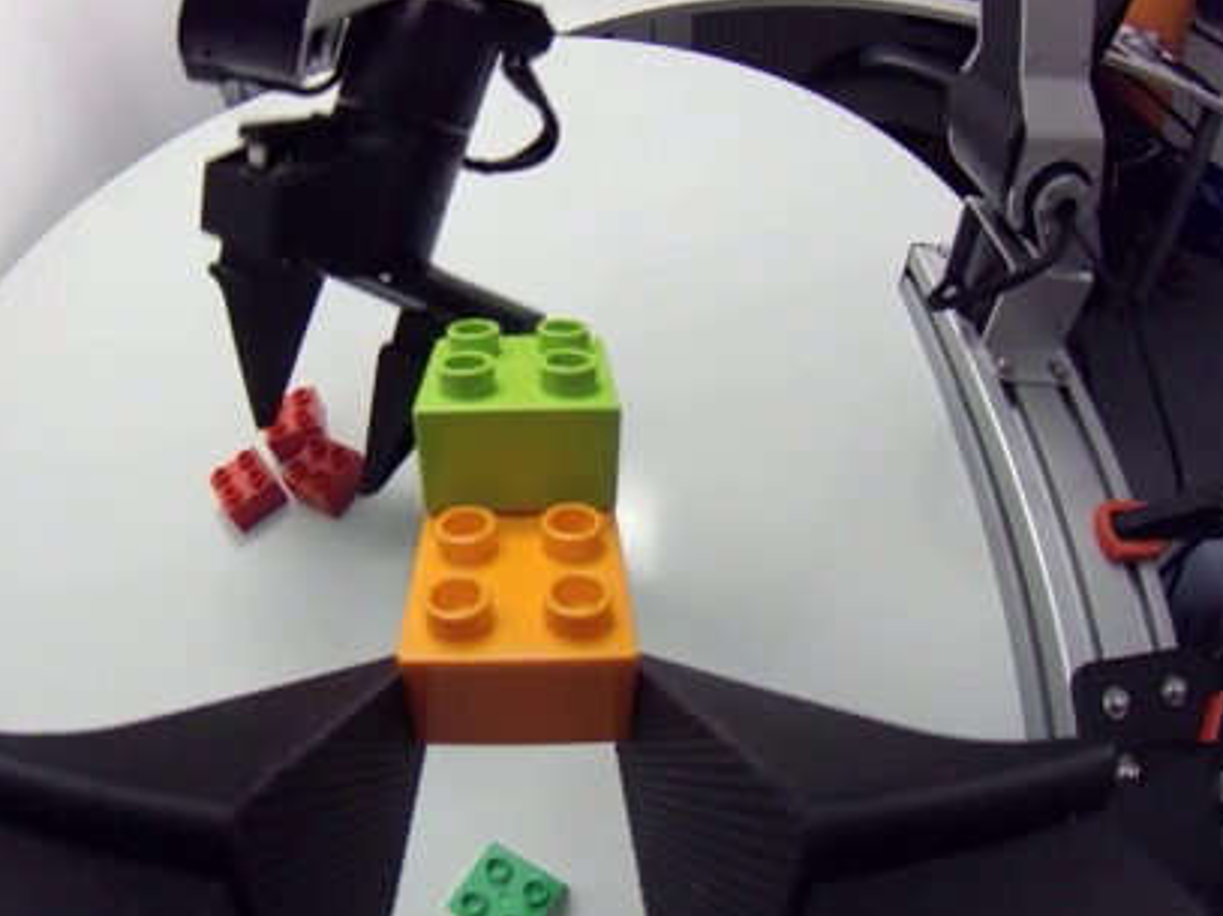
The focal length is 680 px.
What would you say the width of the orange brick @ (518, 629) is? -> 3.1 cm
